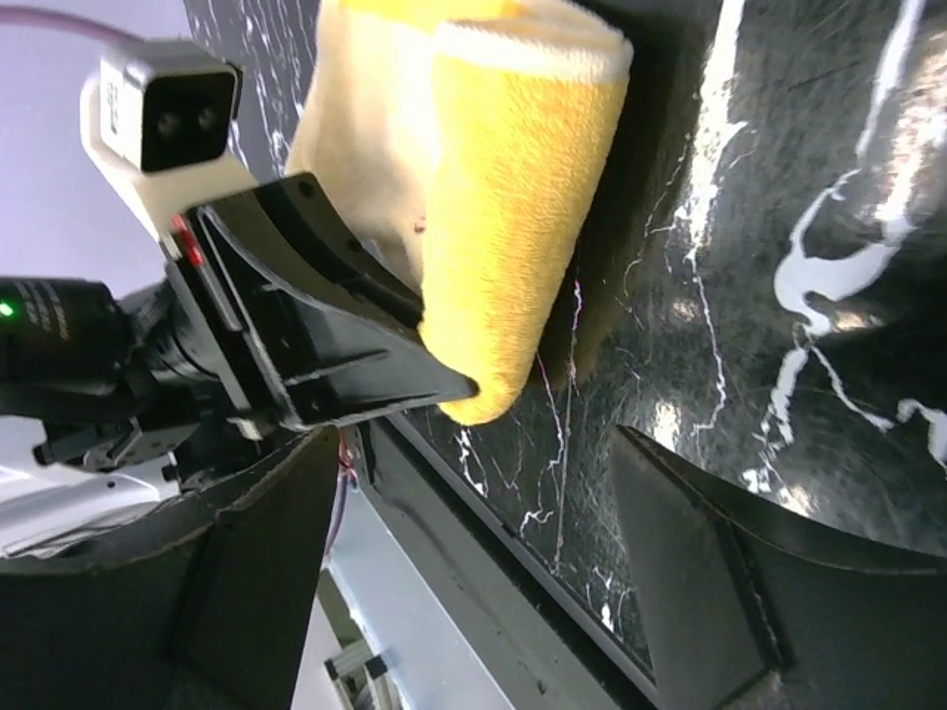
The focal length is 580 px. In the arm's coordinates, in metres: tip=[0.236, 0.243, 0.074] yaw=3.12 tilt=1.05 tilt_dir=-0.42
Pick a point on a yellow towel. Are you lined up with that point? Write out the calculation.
Yellow towel: pixel (455, 133)
Where the gripper would land if it went straight down: (651, 367)
Gap right in the image ~ -0.032 m
Gap up in the image ~ 0.068 m
Image right, in the arm's axes = (cos(yaw), sin(yaw)) = (cos(3.12), sin(3.12)) = (-1.000, 0.022)
Image up, in the arm's axes = (-sin(yaw), cos(yaw)) = (-0.022, -1.000)
Move = gap right * image right + gap up * image up = -0.032 * (-1.000, 0.022) + 0.068 * (-0.022, -1.000) = (0.031, -0.069) m
New position = tip + move = (0.236, 0.243) + (0.031, -0.069) = (0.267, 0.174) m
Distance to move = sqrt(0.031**2 + (-0.069)**2) = 0.076 m
Lined up (within 0.02 m)? 0.076 >= 0.02, so no
